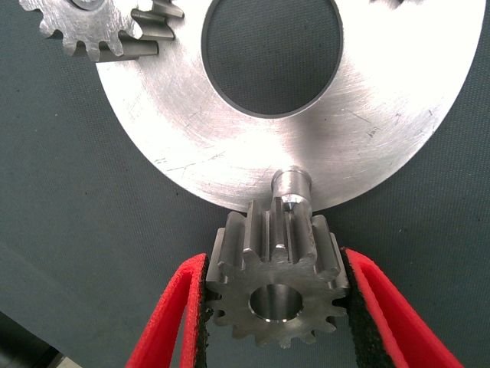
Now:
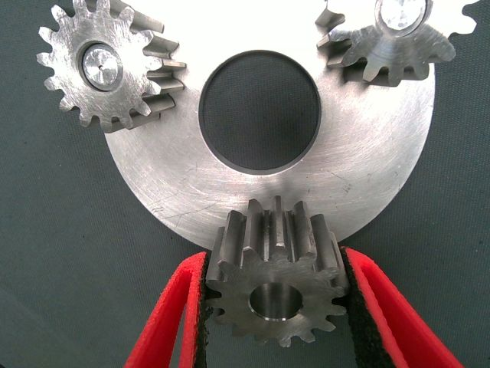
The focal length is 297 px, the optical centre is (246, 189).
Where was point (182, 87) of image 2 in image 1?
[182, 14]
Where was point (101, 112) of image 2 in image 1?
[86, 36]
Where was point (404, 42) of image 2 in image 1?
out of view
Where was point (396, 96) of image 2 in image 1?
[435, 15]
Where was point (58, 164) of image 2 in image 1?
[54, 114]
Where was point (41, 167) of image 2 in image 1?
[37, 118]
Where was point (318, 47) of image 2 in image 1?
out of view
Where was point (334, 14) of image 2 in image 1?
out of view
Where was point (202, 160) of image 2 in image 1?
[207, 103]
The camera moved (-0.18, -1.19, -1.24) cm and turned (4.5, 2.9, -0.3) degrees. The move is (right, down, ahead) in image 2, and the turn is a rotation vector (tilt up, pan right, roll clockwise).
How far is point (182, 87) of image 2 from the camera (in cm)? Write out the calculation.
In image 1: (182, 14)
Lens distortion: small
With the camera's turn undone = (182, 14) rotated by (-4.5, -2.9, 0.3) degrees = (170, 42)
Parallax in y = 42 - 87 = -45 px
Pixels from centre = 42 - 189 = -147 px
Depth = (focal length × move down - pixels from centre × move ahead) / parallax = (297 × (-1.19) - (-147) × (-1.24)) / (-45) = (-353.43 - 182.28) / (-45) = -535.71 / (-45) = 11.9 cm
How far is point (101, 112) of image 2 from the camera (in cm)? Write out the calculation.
In image 1: (86, 36)
Lens distortion: small
With the camera's turn undone = (86, 36) rotated by (-4.5, -2.9, 0.3) degrees = (73, 60)
Parallax in y = 60 - 112 = -52 px
Pixels from centre = 60 - 189 = -129 px
Depth = (focal length × move down - pixels from centre × move ahead) / parallax = (297 × (-1.19) - (-129) × (-1.24)) / (-52) = (-353.43 - 159.96) / (-52) = -513.39 / (-52) = 9.9 cm
